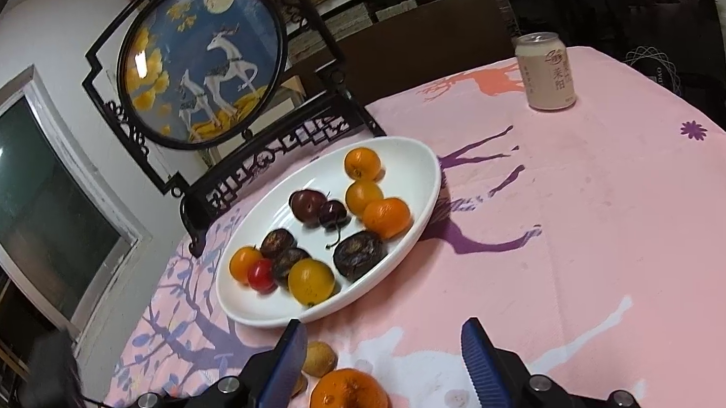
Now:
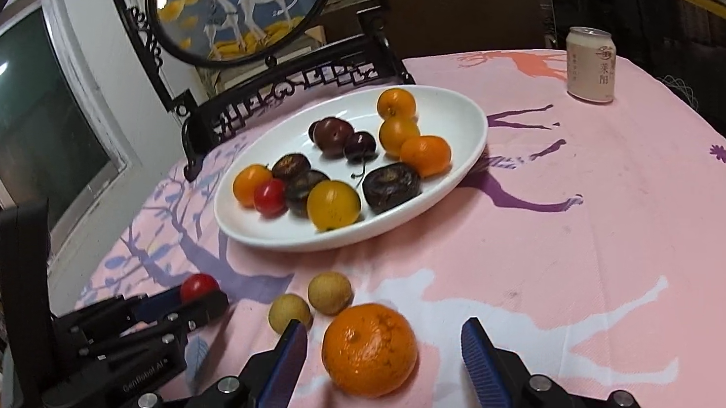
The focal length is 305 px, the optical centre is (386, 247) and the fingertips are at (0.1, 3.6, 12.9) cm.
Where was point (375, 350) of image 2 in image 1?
out of view
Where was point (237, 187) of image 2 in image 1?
[233, 269]
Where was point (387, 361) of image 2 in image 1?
out of view
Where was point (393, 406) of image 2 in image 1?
out of view
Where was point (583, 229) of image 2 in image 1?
[541, 262]
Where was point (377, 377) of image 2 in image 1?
out of view
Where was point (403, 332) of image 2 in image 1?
[371, 391]
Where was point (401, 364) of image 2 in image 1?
out of view
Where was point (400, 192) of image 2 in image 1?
[363, 262]
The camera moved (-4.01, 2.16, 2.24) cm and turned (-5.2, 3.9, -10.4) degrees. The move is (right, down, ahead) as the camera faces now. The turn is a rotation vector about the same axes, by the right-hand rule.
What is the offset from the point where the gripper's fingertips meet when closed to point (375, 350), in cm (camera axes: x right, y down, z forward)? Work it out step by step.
In image 1: out of view, so can't triangulate
Depth by eye ≈ 12.4 cm
Right of the camera ≈ -0.5 cm
Down from the camera ≈ 4.4 cm
From the fingertips = (right, down, depth) - fingertips = (-0.5, 4.4, 12.4) - (0.1, 3.6, 12.9) = (-0.6, 0.8, -0.5) cm
Would the fingertips close on that exact spot? yes
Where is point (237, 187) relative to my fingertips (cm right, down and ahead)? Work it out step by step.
In image 1: (233, 269)
Lens distortion: too large to triangulate
Depth by eye ≈ 24.7 cm
Right of the camera ≈ -13.4 cm
Down from the camera ≈ -5.4 cm
From the fingertips = (right, down, depth) - fingertips = (-13.4, -5.4, 24.7) - (0.1, 3.6, 12.9) = (-13.5, -9.0, 11.8) cm
Would the fingertips close on that exact spot? no
